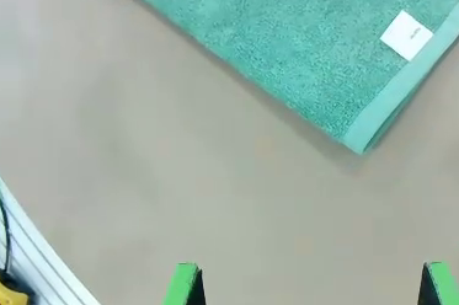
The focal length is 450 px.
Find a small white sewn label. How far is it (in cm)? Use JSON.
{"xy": [405, 35], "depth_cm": 35.7}
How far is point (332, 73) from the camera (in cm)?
36.9
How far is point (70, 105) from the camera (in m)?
0.43
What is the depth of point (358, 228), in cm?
37.0
